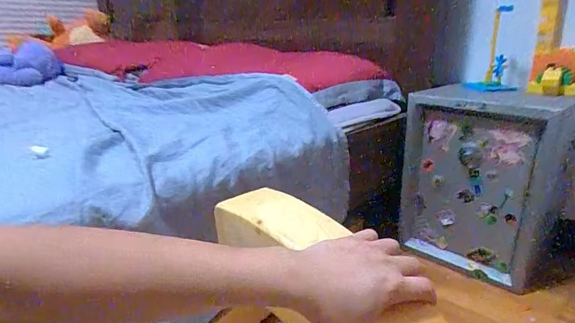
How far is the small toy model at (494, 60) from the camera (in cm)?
93.9
